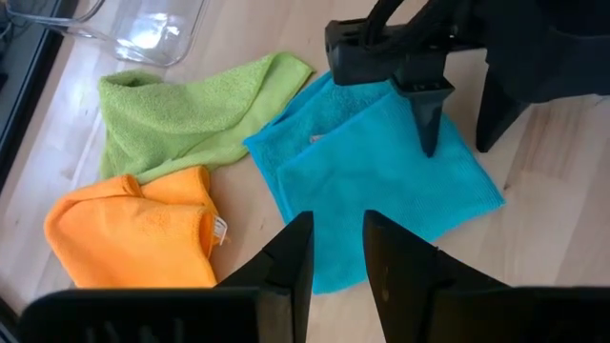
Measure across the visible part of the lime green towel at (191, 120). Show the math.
Actual size ≈ 18.7 cm
Opposite edges: (106, 130), (281, 110)
Size in the image = √((281 − 106)² + (130 − 110)²) = 176 px
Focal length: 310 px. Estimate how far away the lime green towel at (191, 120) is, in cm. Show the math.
Distance from the camera = focal length × actual size ÷ size in the image = 310 × 18.7 ÷ 176 = 32.9 cm
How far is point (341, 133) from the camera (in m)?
0.261
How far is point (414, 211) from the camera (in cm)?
23.0
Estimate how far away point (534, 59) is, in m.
0.127
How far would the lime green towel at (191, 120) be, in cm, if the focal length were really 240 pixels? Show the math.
Distance from the camera = focal length × actual size ÷ size in the image = 240 × 18.7 ÷ 176 = 25.5 cm
